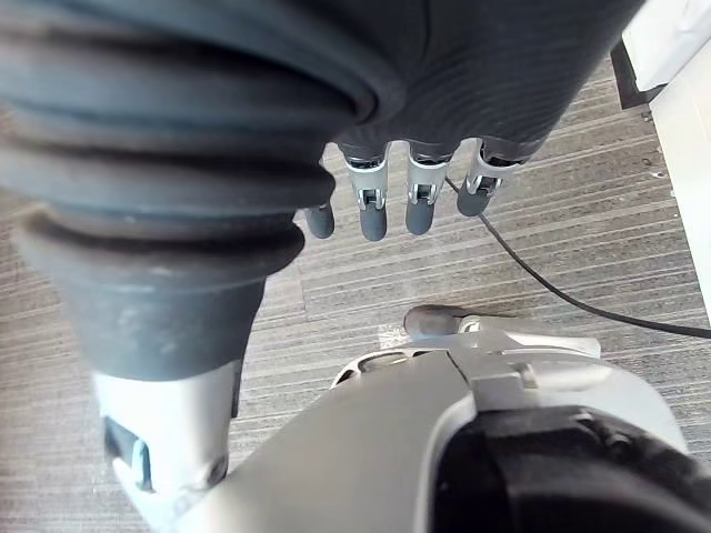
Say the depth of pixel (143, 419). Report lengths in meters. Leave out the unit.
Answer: 0.069
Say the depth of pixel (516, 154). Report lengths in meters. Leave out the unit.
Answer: 0.112
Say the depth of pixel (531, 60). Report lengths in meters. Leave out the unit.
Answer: 0.069
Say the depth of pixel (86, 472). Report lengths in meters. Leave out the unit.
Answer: 0.721
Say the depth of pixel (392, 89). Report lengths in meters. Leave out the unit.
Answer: 0.067
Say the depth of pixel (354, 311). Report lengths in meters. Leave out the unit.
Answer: 0.632
